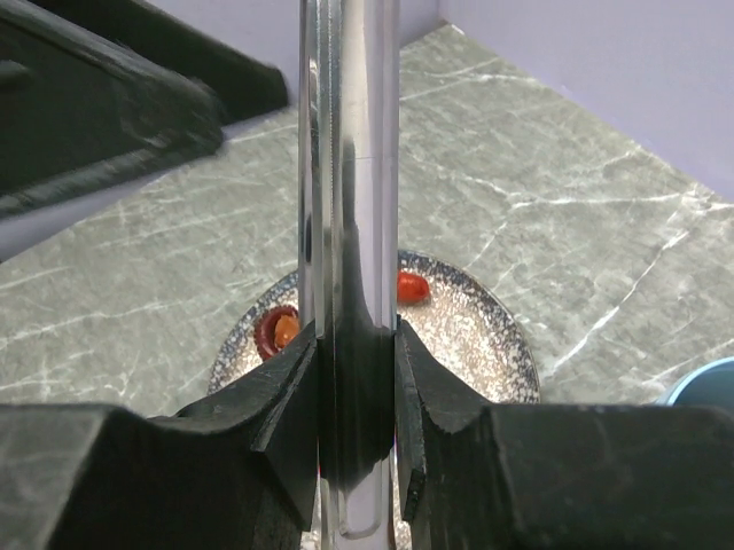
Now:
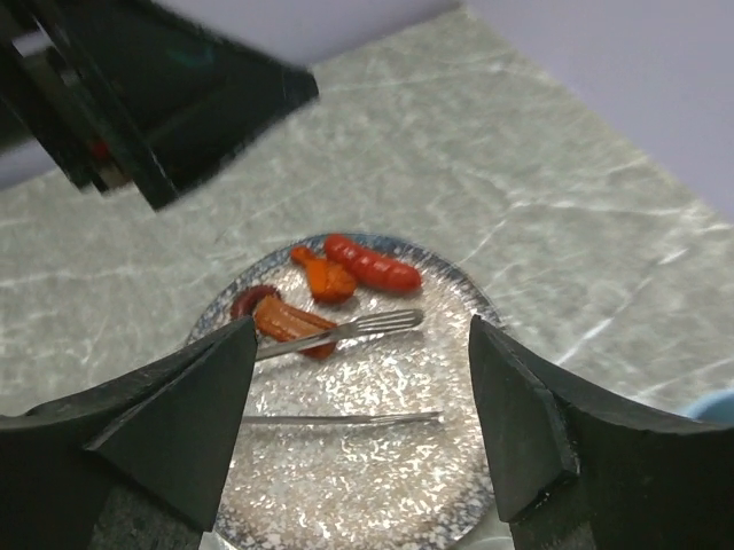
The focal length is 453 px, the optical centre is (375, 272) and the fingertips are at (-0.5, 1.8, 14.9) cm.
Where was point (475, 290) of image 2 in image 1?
[482, 292]
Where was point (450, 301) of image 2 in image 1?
[459, 305]
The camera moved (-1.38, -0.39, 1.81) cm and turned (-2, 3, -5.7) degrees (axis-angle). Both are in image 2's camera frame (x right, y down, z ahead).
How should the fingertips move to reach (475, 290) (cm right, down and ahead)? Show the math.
In image 1: (482, 292)
Lens distortion: small
Without the rotation = (482, 292) rotated by (2, -3, 5.7) degrees = (455, 285)
Disparity in x = 455 - 475 = -20 px
Pixels from centre = 455 - 375 = 80 px
Depth = (focal length · move right - pixels from centre · move ahead) / disparity = (453 · (-1.38) - 80 · 1.81) / (-20) = (-625.14 - 144.8) / (-20) = -769.94 / (-20) = 38.5 cm
Right of the camera = (x - centre x) · depth / focal length = (475 - 375) · 38.5 / 453 = 8.5 cm
Down from the camera = (y - centre y) · depth / focal length = (290 - 272) · 38.5 / 453 = 1.5 cm
Offset = (right, down, depth) - fingertips = (8.5, 1.5, 38.5) - (-0.5, 1.8, 14.9) = (9.0, -0.3, 23.6) cm
Would the fingertips close on that exact spot? no
